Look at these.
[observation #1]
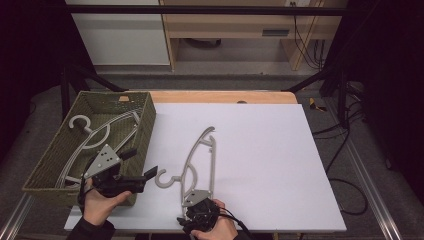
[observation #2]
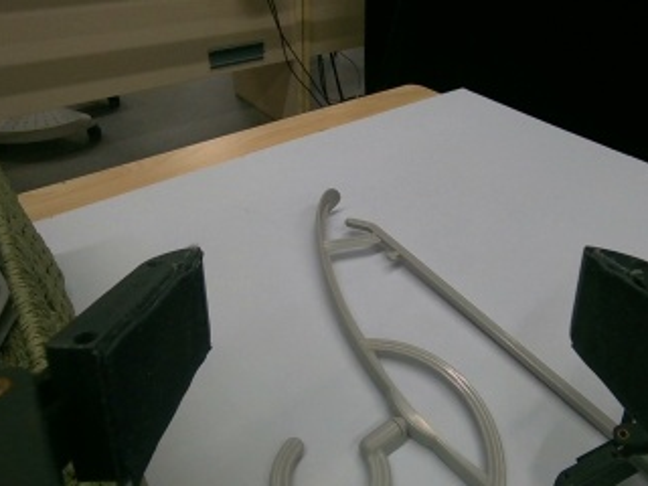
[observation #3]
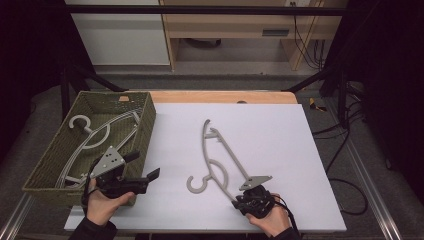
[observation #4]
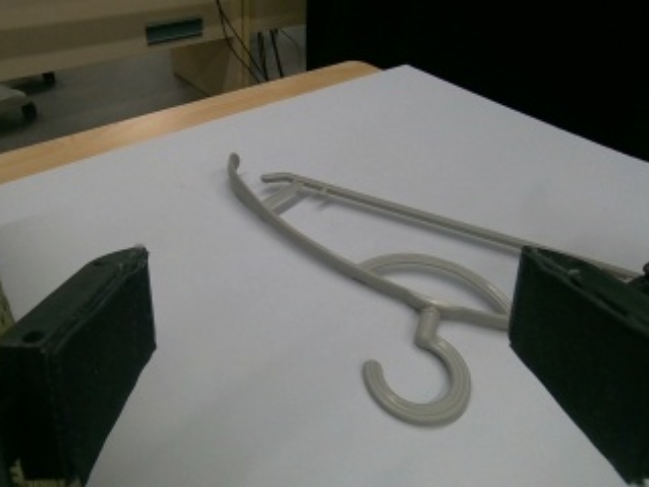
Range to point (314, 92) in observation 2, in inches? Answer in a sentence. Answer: Point (314, 92) in observation 2 has a depth from the camera of 72.2 inches.
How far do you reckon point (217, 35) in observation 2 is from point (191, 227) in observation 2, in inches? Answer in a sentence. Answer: Taking depth into account, point (217, 35) in observation 2 and point (191, 227) in observation 2 are 49.9 inches apart.
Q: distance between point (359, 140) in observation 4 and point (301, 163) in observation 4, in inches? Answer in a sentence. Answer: The 3D distance between point (359, 140) in observation 4 and point (301, 163) in observation 4 comes to 3.3 inches.
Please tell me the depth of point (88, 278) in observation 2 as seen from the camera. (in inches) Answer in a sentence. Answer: The camera is separated from point (88, 278) in observation 2 by 13.9 inches.
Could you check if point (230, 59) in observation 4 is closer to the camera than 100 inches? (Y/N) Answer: Y
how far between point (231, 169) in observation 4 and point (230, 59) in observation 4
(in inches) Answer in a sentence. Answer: Measured in 3D, the distance from point (231, 169) in observation 4 to point (230, 59) in observation 4 is 57.7 inches.
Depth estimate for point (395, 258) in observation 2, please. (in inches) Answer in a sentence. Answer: The distance between the lens and point (395, 258) in observation 2 is 14.7 inches.
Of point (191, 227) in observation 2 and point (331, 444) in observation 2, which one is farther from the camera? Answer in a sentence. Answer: As for point (331, 444) in observation 2 and point (191, 227) in observation 2, the farther away is point (191, 227) in observation 2.
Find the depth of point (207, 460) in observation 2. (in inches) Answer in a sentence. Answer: The camera's distance to point (207, 460) in observation 2 comes out to 9.7 inches.
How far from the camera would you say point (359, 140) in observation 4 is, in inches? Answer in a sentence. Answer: Seen from the camera, point (359, 140) in observation 4 lies at a depth of 19.6 inches.
